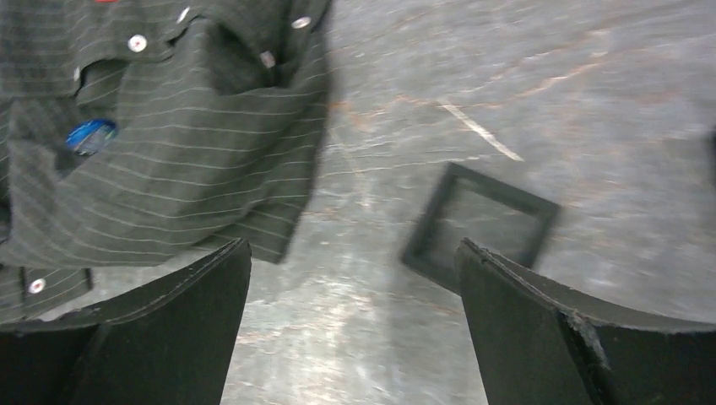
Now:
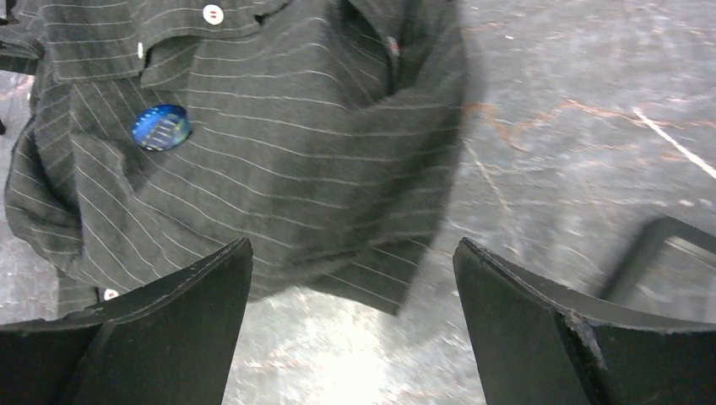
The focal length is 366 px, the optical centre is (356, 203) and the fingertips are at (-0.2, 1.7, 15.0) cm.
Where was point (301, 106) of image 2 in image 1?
[187, 95]
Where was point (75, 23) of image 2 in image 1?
[20, 53]
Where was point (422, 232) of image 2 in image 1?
[295, 196]
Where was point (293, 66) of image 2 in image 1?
[185, 70]
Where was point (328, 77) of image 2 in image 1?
[202, 72]
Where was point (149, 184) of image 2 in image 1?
[74, 171]
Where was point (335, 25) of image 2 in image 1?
[215, 39]
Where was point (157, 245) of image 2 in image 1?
[79, 218]
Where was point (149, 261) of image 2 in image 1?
[71, 231]
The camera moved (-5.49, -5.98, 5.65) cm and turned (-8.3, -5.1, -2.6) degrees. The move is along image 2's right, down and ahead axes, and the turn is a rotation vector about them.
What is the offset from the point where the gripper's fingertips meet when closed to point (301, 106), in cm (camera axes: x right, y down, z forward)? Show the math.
Same point in image 1: (187, 95)
Lens distortion: small
Corrected for the turn = (187, 95) rotated by (8.3, 5.1, 2.6) degrees = (223, 32)
Shift in x = 223 − 301 = -78 px
Pixels from centre = 223 − 356 = -133 px
Depth = (focal length × move right − pixels from centre × move ahead) / shift = (366 × (-5.49) − (-133) × 5.65) / (-78) = (-2009.34 − (-751.45)) / (-78) = -1257.89 / (-78) = 16.1 cm
Right of the camera = (x − centre x) × depth / focal length = (301 − 356) × 16.1 / 366 = -2.4 cm
Down from the camera = (y − centre y) × depth / focal length = (106 − 203) × 16.1 / 366 = -4.3 cm
Offset = (right, down, depth) − fingertips = (-2.4, -4.3, 16.1) − (-0.2, 1.7, 15.0) = (-2.2, -6.0, 1.1) cm
If I closed now, would that point be between the fingertips? no
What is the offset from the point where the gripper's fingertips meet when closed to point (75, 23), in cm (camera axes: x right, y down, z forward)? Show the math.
Same point in image 1: (20, 53)
Lens distortion: small
Corrected for the turn = (20, 53) rotated by (8.3, 5.1, 2.6) degrees = (62, -14)
Shift in y = -14 − 23 = -37 px
Pixels from centre = -14 − 203 = -217 px
Depth = (focal length × move down − pixels from centre × move ahead) / shift = (366 × (-5.98) − (-217) × 5.65) / (-37) = (-2188.68 − (-1226.05)) / (-37) = -962.63 / (-37) = 26.0 cm
Right of the camera ≈ -20.2 cm
Down from the camera ≈ -12.9 cm
Offset = (right, down, depth) − fingertips = (-20.2, -12.9, 26.0) − (-0.2, 1.7, 15.0) = (-20.0, -14.6, 11.0) cm
If I closed now, would that point be between the fingertips? no
